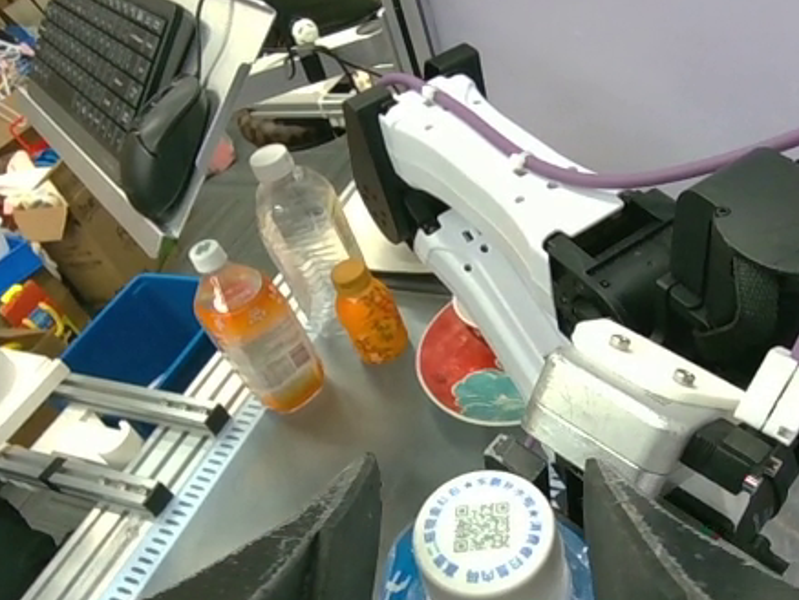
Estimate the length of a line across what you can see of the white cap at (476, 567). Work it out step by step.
Actual span ~ 2.8 cm
Edge pixels: (424, 584), (562, 541)
Span in pixels = sqrt((562 - 424)**2 + (584 - 541)**2) = 145 px
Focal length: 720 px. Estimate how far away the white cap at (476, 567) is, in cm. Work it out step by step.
Distance from the camera = focal length * actual span / span in pixels = 720 * 2.8 / 145 = 13.9 cm
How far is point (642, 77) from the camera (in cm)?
62.9
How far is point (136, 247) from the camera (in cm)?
241.4
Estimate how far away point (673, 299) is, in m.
0.276
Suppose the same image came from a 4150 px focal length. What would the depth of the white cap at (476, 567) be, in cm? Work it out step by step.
Distance from the camera = focal length * actual span / span in pixels = 4150 * 2.8 / 145 = 80.1 cm
